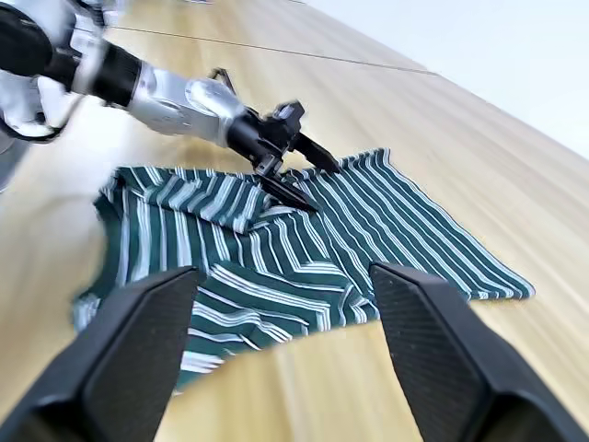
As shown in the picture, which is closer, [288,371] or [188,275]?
[188,275]

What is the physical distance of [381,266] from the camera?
0.094m

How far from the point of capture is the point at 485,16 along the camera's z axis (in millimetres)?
657

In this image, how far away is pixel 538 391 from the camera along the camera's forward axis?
46mm

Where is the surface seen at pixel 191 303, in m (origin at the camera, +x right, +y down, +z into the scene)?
(-0.035, 0.023, 0.095)

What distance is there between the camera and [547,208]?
0.410m

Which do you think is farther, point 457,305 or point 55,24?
point 55,24

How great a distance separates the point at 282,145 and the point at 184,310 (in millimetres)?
268

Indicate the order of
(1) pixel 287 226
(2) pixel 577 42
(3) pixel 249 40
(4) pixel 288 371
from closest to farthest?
1. (4) pixel 288 371
2. (1) pixel 287 226
3. (2) pixel 577 42
4. (3) pixel 249 40

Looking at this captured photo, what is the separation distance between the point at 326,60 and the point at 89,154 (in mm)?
624

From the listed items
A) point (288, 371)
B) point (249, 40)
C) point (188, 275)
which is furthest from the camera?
point (249, 40)

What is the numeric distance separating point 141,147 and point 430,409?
0.407 metres

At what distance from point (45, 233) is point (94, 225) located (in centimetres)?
4.0

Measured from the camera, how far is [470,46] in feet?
2.305

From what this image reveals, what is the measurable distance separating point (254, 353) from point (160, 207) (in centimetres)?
17.5

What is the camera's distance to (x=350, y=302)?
25.1cm

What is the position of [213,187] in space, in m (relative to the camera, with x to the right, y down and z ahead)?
(-0.093, -0.056, 0.317)

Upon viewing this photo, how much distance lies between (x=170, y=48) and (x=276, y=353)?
0.686 metres

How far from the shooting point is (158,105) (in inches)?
11.59

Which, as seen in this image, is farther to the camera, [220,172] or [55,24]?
[220,172]

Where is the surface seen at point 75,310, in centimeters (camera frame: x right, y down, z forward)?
(-17.0, 5.7, 21.6)

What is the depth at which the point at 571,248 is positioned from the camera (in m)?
0.352

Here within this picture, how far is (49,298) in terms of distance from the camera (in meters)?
0.220
